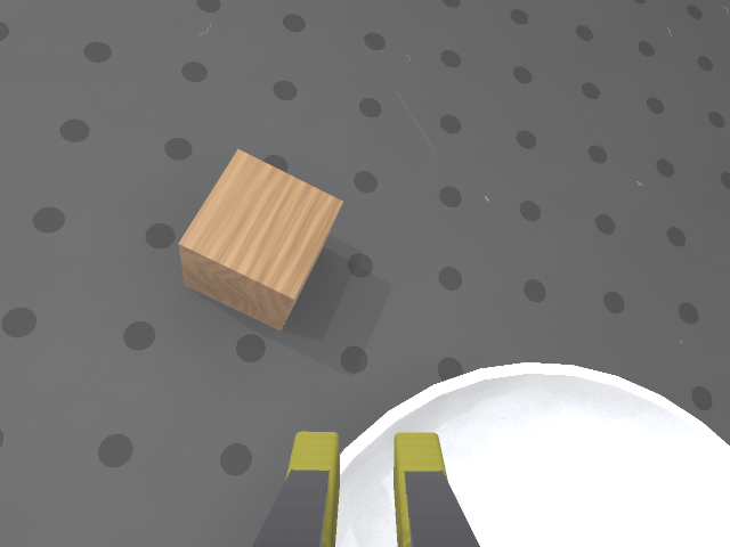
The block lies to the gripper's left.
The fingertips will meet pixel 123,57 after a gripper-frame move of 9.9 cm left, 8.9 cm up and 14.3 cm forward.
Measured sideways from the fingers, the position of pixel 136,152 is 8.8 cm left.
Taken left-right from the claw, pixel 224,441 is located 4.8 cm left.
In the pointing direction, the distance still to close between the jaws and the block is 7.0 cm.
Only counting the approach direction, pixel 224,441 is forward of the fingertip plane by 6.5 cm.
